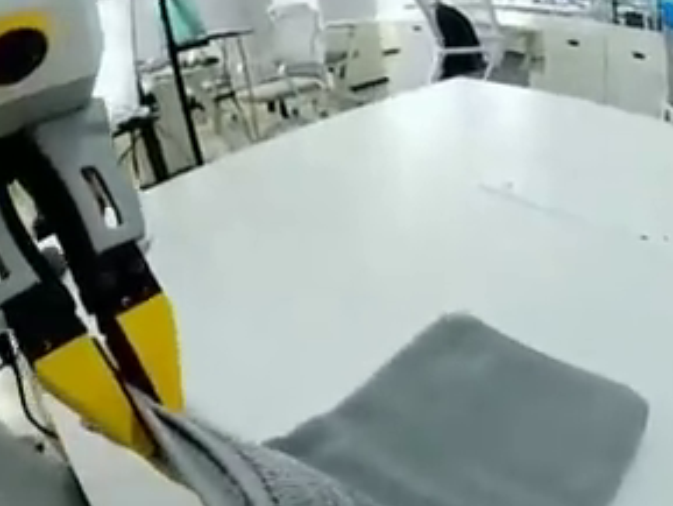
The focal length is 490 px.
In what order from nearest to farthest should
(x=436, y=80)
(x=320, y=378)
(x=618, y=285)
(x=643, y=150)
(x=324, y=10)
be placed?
(x=320, y=378), (x=618, y=285), (x=643, y=150), (x=436, y=80), (x=324, y=10)

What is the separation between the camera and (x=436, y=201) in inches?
24.45

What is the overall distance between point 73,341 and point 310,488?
88 mm

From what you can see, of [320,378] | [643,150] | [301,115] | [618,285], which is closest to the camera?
[320,378]

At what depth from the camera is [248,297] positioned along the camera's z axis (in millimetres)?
479

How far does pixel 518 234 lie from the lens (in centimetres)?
53.0

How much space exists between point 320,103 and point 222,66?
148.3 cm

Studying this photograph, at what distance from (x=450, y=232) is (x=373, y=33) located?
401.1 centimetres

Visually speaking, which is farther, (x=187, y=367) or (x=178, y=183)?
(x=178, y=183)

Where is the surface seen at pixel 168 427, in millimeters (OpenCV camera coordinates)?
(-50, 53, 136)

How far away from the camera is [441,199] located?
24.55 inches

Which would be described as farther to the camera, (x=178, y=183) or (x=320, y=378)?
(x=178, y=183)

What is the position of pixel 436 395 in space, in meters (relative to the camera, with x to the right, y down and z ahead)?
(0.075, 0.100, 0.344)

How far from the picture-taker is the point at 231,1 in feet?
14.914

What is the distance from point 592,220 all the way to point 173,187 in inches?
25.23

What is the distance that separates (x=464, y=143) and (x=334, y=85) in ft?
10.860

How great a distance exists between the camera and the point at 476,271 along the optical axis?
476 mm

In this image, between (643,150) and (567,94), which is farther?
(567,94)

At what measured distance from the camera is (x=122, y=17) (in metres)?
0.758

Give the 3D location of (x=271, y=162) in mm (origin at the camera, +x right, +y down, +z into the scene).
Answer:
(-107, -156, 828)

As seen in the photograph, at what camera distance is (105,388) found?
141 millimetres

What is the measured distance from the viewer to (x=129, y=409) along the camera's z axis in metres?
0.143

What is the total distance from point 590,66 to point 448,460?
9.176 ft
